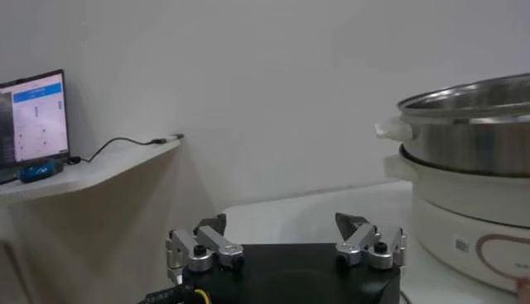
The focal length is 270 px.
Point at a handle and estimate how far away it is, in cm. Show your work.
Pixel: (392, 129)
Edge pixels: (375, 129), (411, 129)
Size in pixels = 411 - 375 = 36 px
Real size: about 4.9 cm
Distance = focal length * real size / size in pixels = 270 * 4.9 / 36 = 36.8 cm
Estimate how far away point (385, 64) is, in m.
0.625
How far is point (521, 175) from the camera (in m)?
0.261
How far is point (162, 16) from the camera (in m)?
0.681
